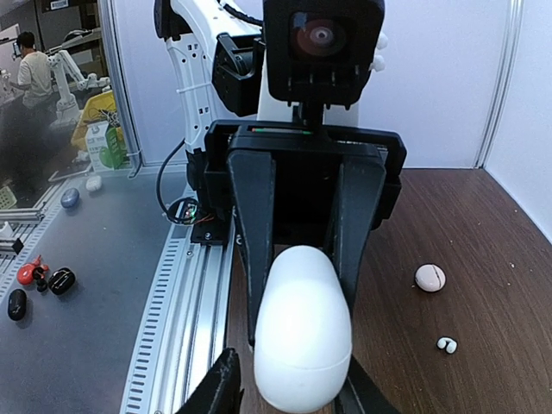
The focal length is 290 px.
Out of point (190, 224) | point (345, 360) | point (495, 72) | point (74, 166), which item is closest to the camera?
point (345, 360)

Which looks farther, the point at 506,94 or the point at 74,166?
the point at 74,166

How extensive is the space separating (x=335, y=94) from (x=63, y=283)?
0.52 m

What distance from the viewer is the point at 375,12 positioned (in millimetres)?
68

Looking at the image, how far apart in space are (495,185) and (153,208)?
87.4 centimetres

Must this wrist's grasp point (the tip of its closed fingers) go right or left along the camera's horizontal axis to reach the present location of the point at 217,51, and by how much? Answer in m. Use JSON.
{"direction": "left", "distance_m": 0.059}

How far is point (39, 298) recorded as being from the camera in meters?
0.38

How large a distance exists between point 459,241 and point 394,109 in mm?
370

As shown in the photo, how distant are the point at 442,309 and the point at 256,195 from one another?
40.7 cm

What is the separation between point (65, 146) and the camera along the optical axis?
898 millimetres

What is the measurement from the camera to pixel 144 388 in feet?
0.96

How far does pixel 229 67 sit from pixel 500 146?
0.81 m

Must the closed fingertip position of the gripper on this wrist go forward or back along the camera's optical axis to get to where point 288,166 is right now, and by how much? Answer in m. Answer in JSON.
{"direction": "forward", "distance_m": 0.037}

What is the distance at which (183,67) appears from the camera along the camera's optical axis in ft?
1.29

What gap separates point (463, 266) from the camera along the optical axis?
44.7cm

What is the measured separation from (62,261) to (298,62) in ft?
1.93

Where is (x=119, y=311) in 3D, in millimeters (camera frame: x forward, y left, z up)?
(385, 248, -165)

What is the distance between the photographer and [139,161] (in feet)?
2.35

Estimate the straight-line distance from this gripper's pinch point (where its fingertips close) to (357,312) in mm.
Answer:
335

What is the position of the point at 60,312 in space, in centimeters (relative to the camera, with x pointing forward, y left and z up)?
(36.9, 36.5, -17.9)

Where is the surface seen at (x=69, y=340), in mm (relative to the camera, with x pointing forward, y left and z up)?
(332, 321, -206)

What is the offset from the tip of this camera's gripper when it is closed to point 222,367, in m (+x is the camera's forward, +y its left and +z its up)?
(-0.016, 0.019, 0.007)

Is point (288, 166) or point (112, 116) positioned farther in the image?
point (112, 116)

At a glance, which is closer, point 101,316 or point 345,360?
point 345,360

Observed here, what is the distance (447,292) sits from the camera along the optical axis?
15.99 inches

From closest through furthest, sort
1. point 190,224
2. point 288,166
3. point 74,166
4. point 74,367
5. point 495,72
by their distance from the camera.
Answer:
point 288,166
point 74,367
point 190,224
point 495,72
point 74,166

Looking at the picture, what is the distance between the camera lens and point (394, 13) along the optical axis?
531 millimetres
